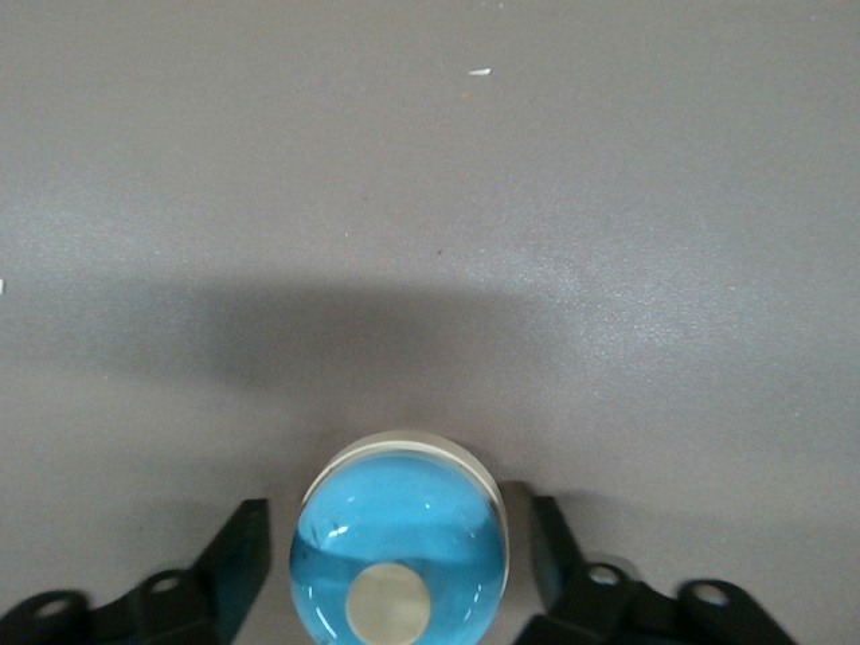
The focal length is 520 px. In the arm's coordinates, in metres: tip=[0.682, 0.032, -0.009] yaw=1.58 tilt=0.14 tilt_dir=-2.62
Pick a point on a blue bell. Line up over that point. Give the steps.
Blue bell: at (399, 542)
Going straight down, the gripper lands at: (399, 513)
Error right in the image: about 0.006 m
Error up in the image: about 0.008 m (measured in the arm's xy plane; from this camera angle, the point appears below the landing spot)
Image right, in the arm's axes = (cos(yaw), sin(yaw)) = (cos(1.58), sin(1.58)) = (-0.009, 1.000)
Image up, in the arm's axes = (-sin(yaw), cos(yaw)) = (-1.000, -0.009)
Move = error right * image right + error up * image up = 0.006 * (-0.009, 1.000) + 0.008 * (-1.000, -0.009) = (-0.008, 0.006) m
Goal = tip + move = (0.682, 0.032) + (-0.008, 0.006) = (0.674, 0.038) m
Distance to move = sqrt((-0.008)^2 + 0.006^2) = 0.010 m
Lined up before moving (within 0.02 m)? 0.010 < 0.02, so yes
